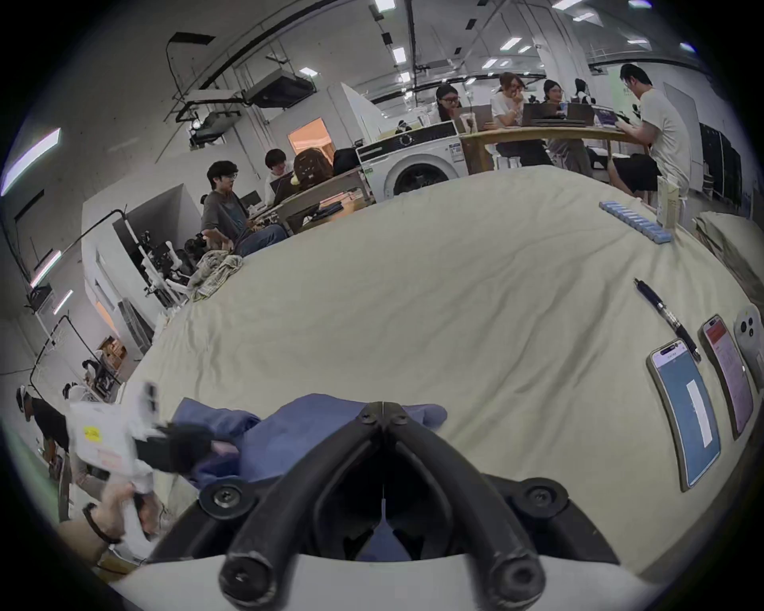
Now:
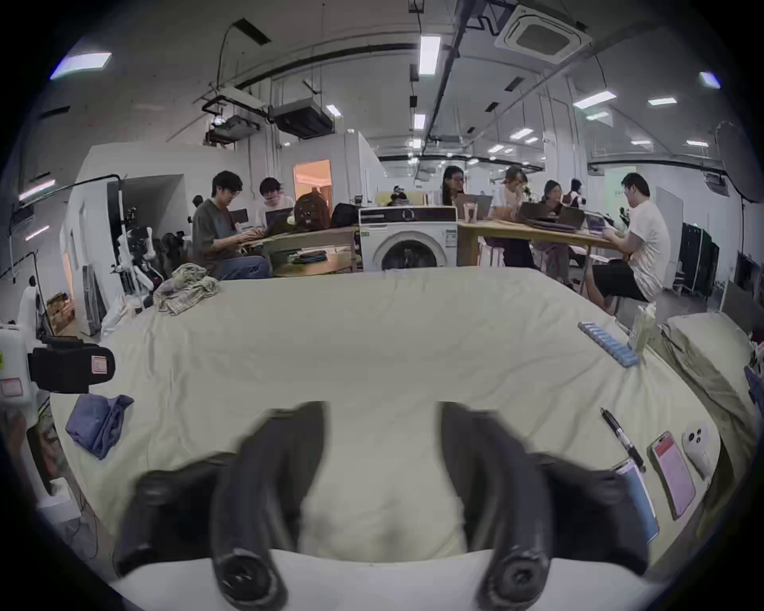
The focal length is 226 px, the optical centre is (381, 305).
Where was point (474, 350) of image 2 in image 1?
[482, 237]
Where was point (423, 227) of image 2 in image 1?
[424, 148]
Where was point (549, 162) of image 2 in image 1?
[548, 68]
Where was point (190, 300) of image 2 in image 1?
[218, 281]
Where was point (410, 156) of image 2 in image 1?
[403, 92]
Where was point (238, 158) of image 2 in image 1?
[231, 148]
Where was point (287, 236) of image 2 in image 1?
[295, 196]
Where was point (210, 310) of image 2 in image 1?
[238, 282]
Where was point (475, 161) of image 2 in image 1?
[473, 80]
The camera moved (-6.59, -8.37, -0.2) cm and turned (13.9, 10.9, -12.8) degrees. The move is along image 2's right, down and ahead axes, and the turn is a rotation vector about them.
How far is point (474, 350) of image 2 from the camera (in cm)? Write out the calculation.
In image 1: (482, 237)
Lens distortion: too large to triangulate
Depth ~ 42.8 cm
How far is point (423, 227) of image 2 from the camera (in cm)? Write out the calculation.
In image 1: (424, 148)
Lens distortion: too large to triangulate
Depth ~ 126.1 cm
